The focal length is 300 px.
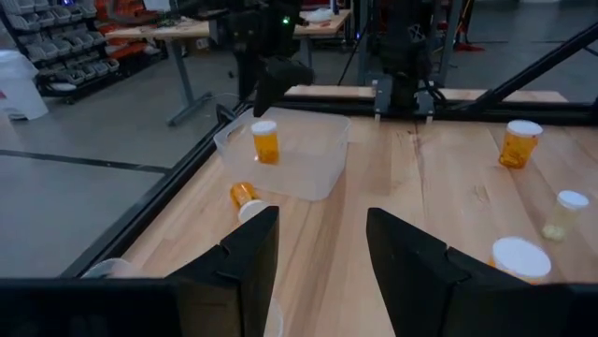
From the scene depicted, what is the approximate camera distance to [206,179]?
20.70 inches

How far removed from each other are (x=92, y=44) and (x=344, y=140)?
431.9 cm

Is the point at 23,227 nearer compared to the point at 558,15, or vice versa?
the point at 23,227

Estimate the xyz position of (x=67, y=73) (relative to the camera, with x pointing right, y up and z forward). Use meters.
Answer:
(-2.689, 1.126, 3.446)

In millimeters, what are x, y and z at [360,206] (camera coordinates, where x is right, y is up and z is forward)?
(87, -51, 446)

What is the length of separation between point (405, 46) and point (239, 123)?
1.112 ft

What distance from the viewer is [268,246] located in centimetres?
8.6

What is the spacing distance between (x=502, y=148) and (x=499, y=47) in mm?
4087

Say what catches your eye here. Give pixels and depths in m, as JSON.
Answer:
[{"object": "white cap", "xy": [263, 126], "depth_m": 0.514}]

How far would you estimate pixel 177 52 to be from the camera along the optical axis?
2.761m

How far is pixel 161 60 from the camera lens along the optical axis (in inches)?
183.04

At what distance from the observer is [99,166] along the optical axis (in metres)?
2.260

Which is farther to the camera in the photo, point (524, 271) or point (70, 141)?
point (70, 141)

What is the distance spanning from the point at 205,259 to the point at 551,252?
44.0 cm

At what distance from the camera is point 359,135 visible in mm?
619

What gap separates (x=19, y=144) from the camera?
264.9 cm

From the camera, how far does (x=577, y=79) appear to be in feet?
9.127

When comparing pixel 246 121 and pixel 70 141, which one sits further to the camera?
pixel 70 141
